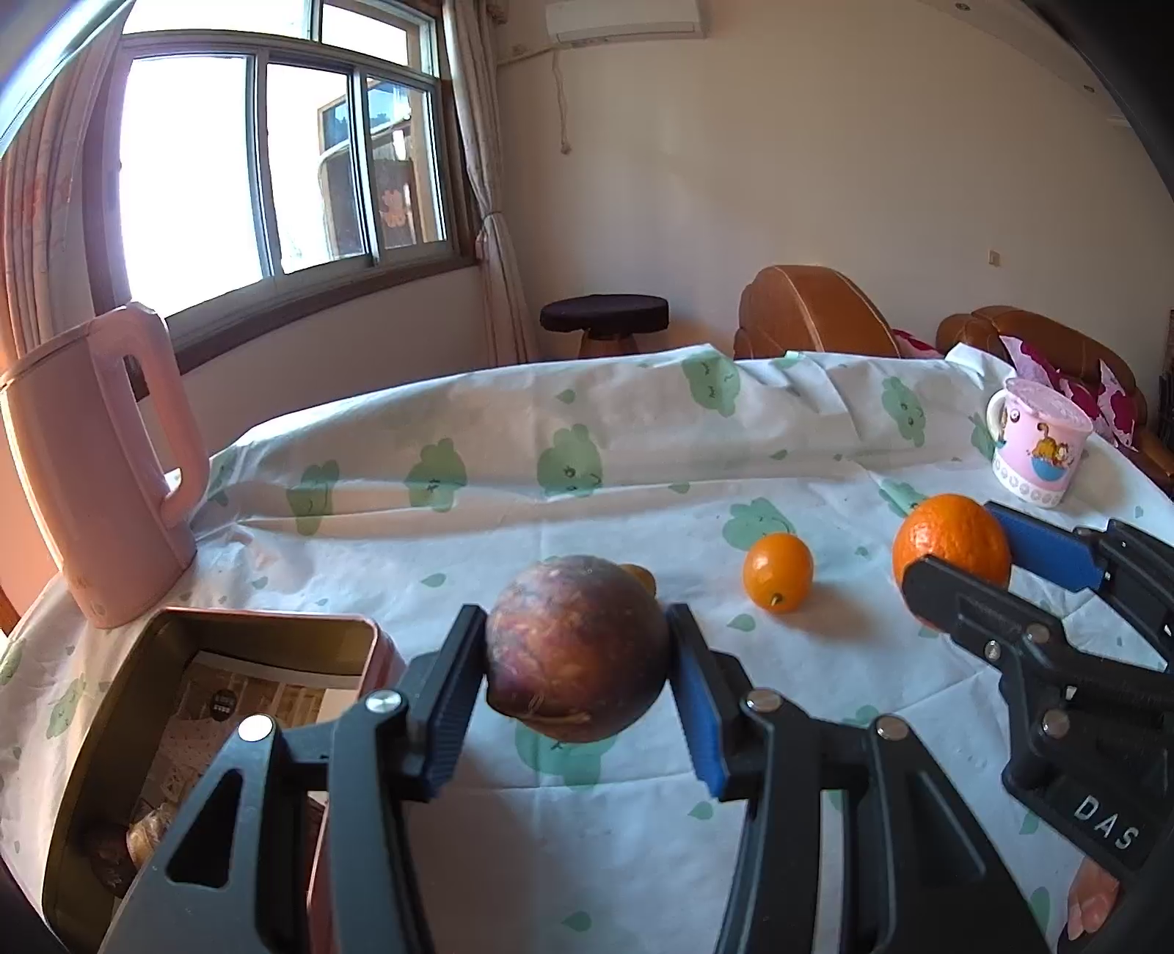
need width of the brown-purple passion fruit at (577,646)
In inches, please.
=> 1.7 in
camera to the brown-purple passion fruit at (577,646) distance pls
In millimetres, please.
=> 90 mm
